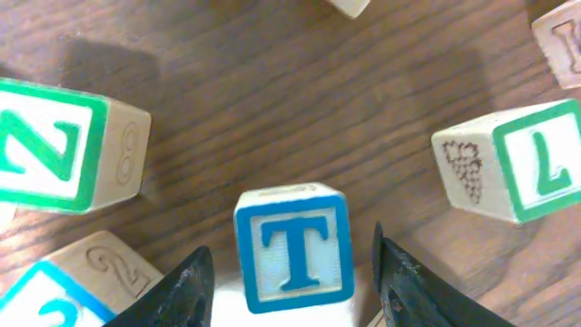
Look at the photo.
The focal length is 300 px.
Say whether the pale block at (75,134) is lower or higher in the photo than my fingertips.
Higher.
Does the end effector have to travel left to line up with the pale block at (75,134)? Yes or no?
Yes.
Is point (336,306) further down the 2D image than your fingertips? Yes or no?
Yes.
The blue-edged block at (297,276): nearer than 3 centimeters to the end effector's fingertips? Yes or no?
Yes.
